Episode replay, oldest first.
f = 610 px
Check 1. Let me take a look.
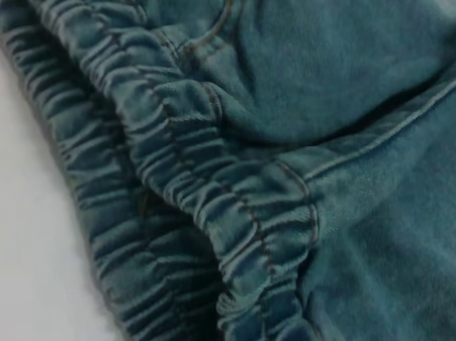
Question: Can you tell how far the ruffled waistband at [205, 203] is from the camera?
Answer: 0.203 metres

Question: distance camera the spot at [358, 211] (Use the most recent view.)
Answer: 0.252 metres

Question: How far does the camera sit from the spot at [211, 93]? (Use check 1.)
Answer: 0.243 metres

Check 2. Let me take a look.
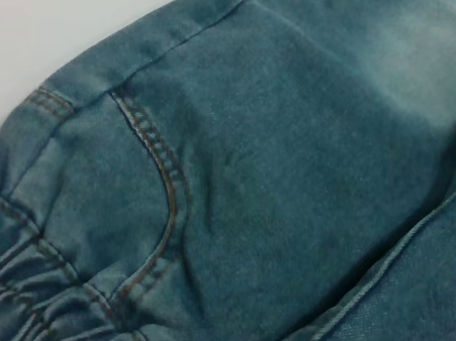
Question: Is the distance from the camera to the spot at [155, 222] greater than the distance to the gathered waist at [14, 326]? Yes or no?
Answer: yes

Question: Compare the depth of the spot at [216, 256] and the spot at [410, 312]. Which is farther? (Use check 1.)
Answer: the spot at [410, 312]

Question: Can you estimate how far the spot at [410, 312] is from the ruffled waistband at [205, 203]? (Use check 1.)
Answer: 0.117 metres

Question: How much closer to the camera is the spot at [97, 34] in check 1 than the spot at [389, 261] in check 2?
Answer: 0.069 metres

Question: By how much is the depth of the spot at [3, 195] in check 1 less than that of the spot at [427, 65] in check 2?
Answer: 0.190 metres

